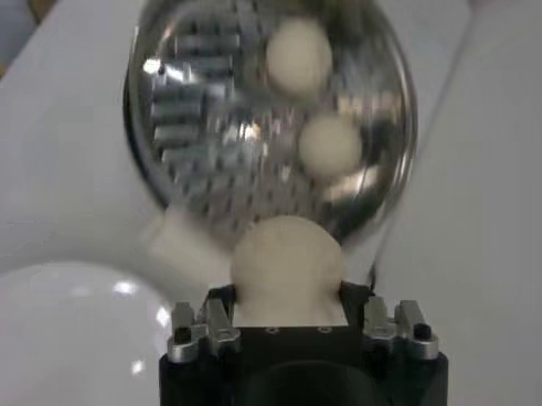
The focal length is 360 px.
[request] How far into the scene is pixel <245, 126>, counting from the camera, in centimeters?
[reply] 39.3 cm
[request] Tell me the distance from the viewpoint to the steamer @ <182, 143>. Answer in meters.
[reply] 0.365 m
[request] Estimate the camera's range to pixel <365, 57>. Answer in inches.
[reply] 16.2 in
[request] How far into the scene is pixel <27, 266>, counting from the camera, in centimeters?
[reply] 43.1 cm
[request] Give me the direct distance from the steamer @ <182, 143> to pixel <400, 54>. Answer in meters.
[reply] 0.254 m
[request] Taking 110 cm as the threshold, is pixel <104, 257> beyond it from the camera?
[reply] no
